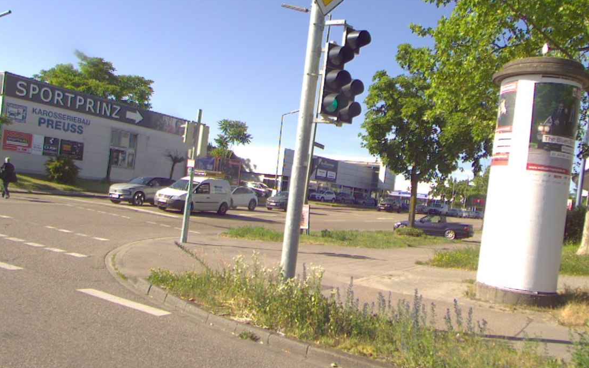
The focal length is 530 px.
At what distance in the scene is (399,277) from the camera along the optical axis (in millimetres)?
11222

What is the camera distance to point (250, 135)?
5287cm

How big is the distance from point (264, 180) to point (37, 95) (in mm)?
31566

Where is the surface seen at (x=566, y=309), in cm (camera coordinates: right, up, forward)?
(461, -204, 882)

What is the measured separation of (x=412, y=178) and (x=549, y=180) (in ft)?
57.0

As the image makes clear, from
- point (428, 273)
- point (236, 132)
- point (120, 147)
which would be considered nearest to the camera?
point (428, 273)

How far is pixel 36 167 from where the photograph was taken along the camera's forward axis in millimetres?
35955

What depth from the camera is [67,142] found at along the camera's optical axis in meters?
37.7

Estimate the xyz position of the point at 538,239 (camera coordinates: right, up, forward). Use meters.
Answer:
(4.14, -0.90, 8.89)

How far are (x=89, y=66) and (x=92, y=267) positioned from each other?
6412 cm

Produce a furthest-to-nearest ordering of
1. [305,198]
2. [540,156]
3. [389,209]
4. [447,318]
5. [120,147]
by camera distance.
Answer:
[389,209], [120,147], [540,156], [447,318], [305,198]

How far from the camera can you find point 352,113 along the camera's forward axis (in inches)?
257

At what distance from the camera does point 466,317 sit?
7.83 metres

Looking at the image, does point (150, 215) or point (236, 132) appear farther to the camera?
point (236, 132)

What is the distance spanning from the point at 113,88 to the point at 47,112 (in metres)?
26.3

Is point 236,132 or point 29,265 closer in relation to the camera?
point 29,265

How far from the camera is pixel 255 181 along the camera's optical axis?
225ft

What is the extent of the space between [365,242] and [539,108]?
11.3 meters

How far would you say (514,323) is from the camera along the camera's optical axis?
7.68 meters

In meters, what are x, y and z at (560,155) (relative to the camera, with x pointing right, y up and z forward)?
(4.51, 0.47, 8.90)

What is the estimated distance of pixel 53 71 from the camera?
218 feet

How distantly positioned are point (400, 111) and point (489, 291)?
55.8 feet
